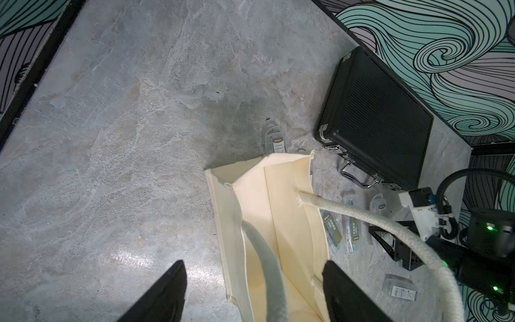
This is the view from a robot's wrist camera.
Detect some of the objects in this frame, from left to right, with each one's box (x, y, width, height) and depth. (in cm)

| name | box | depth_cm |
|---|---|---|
| clear plastic package | [264, 125, 22, 29] | 38.0 |
| black briefcase | [315, 46, 118, 144] | 40.4 |
| clear plastic package | [320, 210, 23, 38] | 42.8 |
| clear plastic package | [343, 191, 20, 62] | 45.0 |
| clear plastic package | [369, 193, 18, 23] | 48.6 |
| clear plastic package | [382, 274, 36, 27] | 49.2 |

